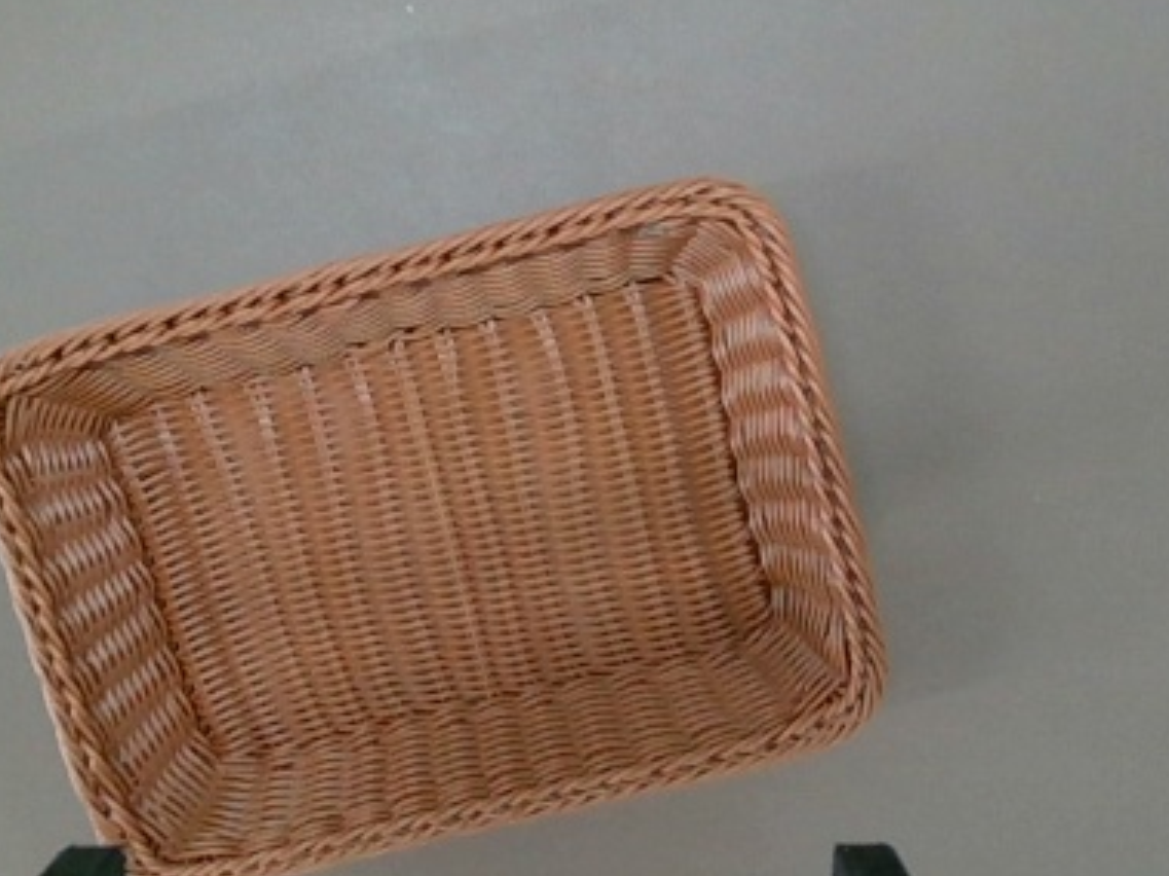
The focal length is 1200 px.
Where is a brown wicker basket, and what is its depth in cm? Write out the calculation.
Position in the image: (794, 439)
Endpoints: (29, 642), (841, 442)
Size in the image = √((841 − 29)² + (642 − 442)²) = 836 px
True size ≈ 34.4 cm
Depth = focal length × true size ÷ size in the image = 1200 × 34.4 ÷ 836 = 49.4 cm
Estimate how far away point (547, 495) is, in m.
0.55
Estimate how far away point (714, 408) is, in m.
0.54
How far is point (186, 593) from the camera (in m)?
0.55
